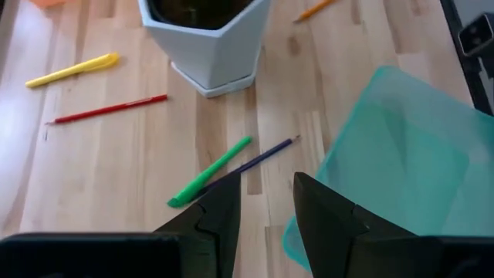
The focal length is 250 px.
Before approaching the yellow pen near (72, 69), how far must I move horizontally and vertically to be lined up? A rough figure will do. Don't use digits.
left by twenty-eight centimetres and up by three centimetres

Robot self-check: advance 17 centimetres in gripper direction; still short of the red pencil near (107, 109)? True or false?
true

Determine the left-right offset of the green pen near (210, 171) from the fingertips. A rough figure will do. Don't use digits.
left by six centimetres

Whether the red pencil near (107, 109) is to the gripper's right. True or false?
false

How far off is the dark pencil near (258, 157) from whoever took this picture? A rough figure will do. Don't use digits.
thirty-four centimetres

